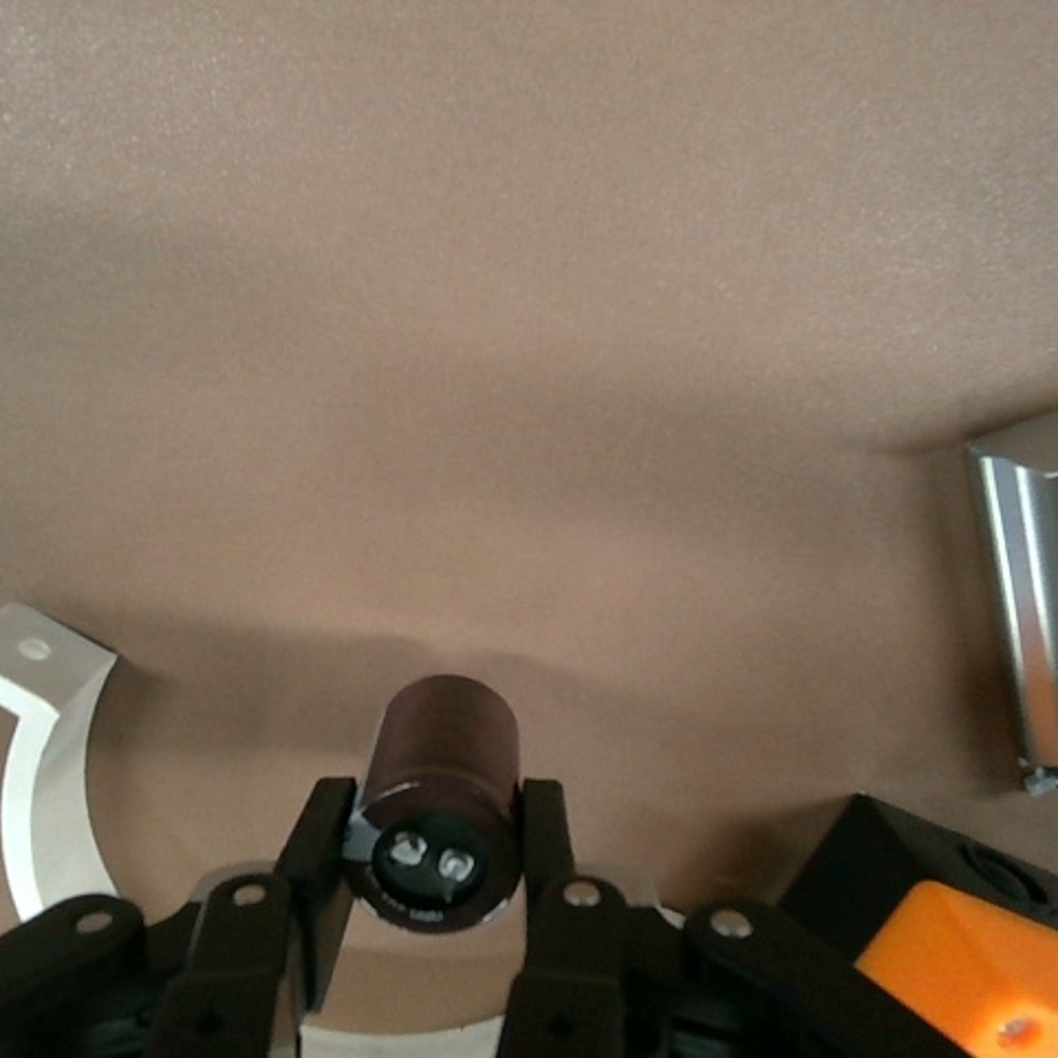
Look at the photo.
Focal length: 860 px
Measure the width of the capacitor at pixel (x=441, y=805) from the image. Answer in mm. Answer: Approx. 26mm
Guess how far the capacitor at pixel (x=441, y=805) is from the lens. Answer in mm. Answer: Approx. 137mm
